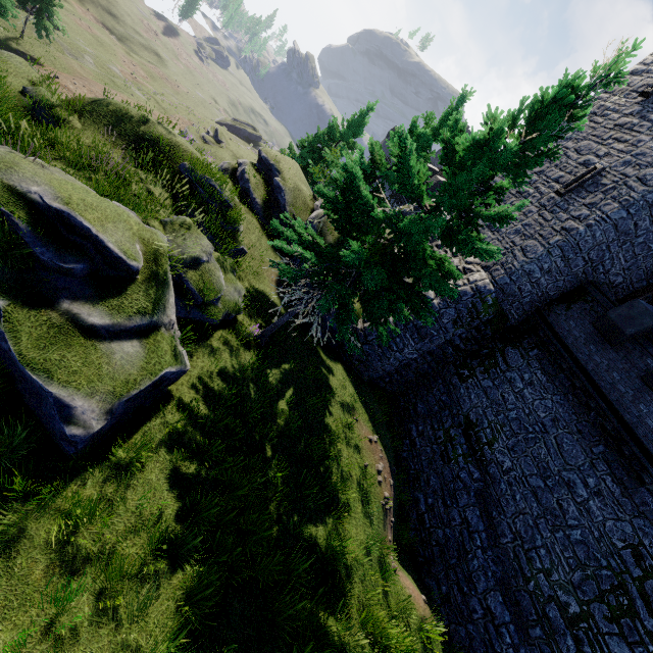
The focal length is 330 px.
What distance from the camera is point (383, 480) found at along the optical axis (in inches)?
515

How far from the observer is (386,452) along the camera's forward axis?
14.4 m

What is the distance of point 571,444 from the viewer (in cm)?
1364

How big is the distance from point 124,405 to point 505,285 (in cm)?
1638

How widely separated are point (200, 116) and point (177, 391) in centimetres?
6557

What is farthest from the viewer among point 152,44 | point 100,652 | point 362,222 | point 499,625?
point 152,44

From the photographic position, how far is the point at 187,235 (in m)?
11.1

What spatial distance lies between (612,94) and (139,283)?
25.4 meters

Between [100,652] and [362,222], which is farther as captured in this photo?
[362,222]

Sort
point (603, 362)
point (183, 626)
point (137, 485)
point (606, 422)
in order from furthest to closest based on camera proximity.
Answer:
point (603, 362) → point (606, 422) → point (137, 485) → point (183, 626)

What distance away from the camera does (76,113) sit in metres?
12.3

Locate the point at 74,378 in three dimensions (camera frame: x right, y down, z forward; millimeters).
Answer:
(-4823, 988, 6262)

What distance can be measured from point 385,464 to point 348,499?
3.32 metres

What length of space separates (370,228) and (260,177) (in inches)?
570

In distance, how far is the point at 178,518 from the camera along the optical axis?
7.04 metres

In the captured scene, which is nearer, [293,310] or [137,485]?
[137,485]

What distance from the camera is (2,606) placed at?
478cm

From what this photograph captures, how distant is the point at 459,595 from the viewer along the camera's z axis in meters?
13.0

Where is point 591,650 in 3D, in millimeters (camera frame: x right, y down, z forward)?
(8642, 10573, 10656)

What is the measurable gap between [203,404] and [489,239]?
16872 millimetres

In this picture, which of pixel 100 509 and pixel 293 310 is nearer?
pixel 100 509

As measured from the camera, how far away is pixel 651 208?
13.6 meters

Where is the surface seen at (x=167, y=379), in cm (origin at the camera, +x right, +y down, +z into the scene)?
(-403, 134, 830)
